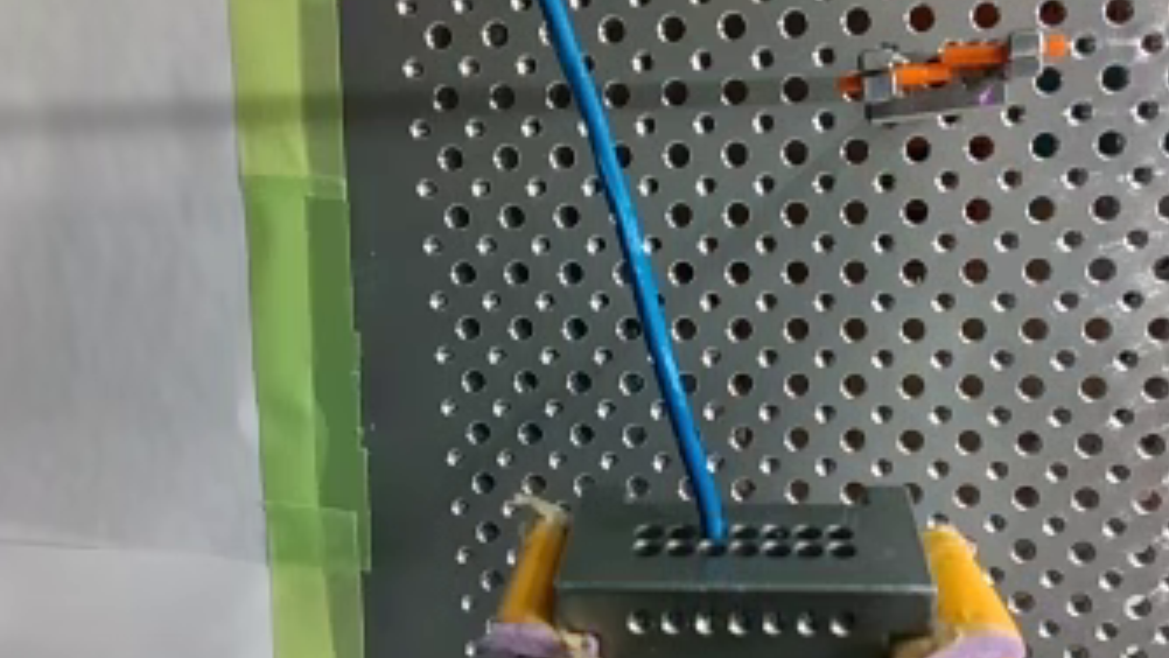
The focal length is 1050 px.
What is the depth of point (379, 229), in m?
0.38
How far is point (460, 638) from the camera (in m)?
0.42
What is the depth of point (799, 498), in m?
0.39
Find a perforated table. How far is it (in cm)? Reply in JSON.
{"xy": [1125, 477], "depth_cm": 36.6}
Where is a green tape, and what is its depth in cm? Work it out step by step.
Location: (302, 302)
Edges: (258, 373), (360, 367)
Span in pixels = sqrt((360 - 258)**2 + (373 - 367)**2) = 102 px
True span ~ 4.0 cm
Depth = focal length * true span / span in pixels = 1050 * 4.0 / 102 = 41.2 cm
